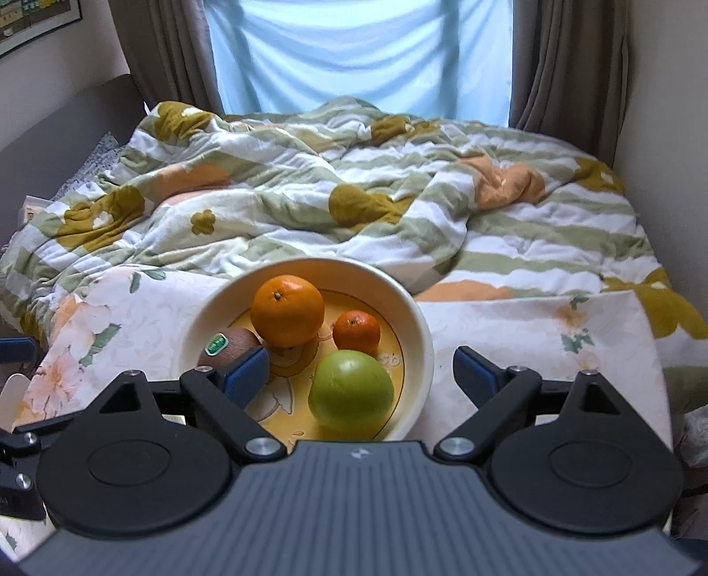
### I'd like to know which is nearer the camera: the green apple at (350, 398) or the kiwi.
The green apple

### Measure the width of the green apple at (350, 398) from the image.
Approximately 50 mm

